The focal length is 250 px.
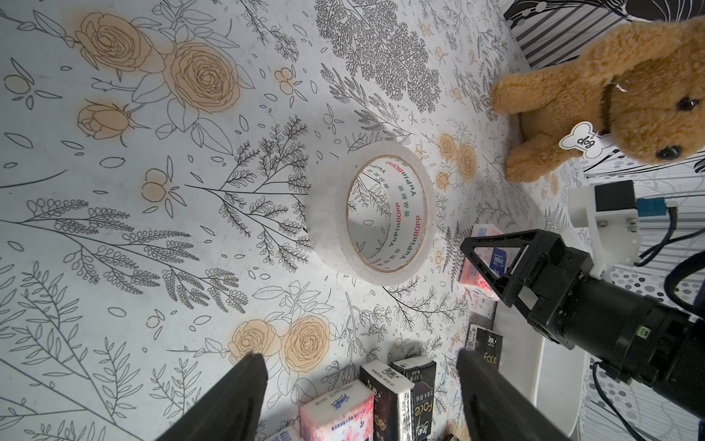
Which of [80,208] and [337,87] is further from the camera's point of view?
[337,87]

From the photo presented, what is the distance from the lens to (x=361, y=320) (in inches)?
8.61

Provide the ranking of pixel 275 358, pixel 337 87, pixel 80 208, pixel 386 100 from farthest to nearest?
1. pixel 386 100
2. pixel 337 87
3. pixel 275 358
4. pixel 80 208

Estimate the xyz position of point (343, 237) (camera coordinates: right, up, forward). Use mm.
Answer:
(-8, -9, 157)

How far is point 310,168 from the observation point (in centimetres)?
19.3

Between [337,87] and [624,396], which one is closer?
[337,87]

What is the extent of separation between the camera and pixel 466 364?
8.1cm

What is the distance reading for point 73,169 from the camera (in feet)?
0.399

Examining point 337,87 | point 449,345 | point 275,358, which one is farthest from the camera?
point 449,345

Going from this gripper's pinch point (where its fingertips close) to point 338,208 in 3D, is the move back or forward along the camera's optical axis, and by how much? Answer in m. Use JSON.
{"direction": "forward", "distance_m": 0.060}

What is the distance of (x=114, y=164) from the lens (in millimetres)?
130

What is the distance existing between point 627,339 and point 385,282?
17.7cm

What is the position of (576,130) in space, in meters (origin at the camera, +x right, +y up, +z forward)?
(0.264, 0.103, 0.298)

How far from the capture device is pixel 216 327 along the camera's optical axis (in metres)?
0.156

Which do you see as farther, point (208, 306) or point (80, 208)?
point (208, 306)

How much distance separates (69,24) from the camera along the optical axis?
12.1 cm

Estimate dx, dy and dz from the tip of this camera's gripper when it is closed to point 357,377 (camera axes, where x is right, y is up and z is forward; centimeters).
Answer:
(0.0, -7.6, 12.0)

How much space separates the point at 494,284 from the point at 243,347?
212 mm

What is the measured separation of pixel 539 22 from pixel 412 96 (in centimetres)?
29.2

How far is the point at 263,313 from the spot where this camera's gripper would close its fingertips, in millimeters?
101

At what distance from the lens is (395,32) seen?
24.4cm

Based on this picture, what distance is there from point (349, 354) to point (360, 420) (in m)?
0.044

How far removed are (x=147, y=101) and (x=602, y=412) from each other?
98.3 cm

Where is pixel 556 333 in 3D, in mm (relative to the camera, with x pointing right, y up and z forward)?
(169, -89, 210)

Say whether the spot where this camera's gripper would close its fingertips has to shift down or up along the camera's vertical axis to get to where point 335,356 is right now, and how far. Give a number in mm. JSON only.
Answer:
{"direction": "down", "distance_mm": 52}

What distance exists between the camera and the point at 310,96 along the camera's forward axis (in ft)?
0.633

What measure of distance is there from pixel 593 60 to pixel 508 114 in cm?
13.4
